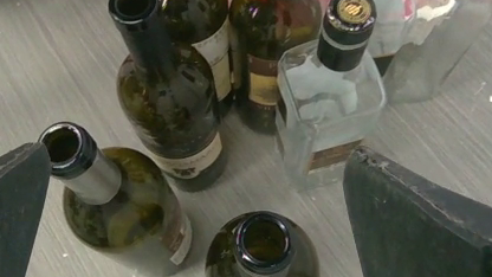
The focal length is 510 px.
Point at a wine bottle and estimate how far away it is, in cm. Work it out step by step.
Location: (125, 218)
Opposite edges: (89, 245), (135, 152)
Apparent size = √((135 - 89)² + (245 - 152)²) = 104 px
Real size ≈ 6.9 cm
Distance from the camera = focal length × real size / apparent size = 510 × 6.9 / 104 = 33.8 cm
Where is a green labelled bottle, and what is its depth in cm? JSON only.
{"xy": [261, 263], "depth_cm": 22.6}
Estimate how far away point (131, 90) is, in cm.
36.7
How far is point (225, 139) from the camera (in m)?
0.56
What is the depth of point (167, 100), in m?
0.36
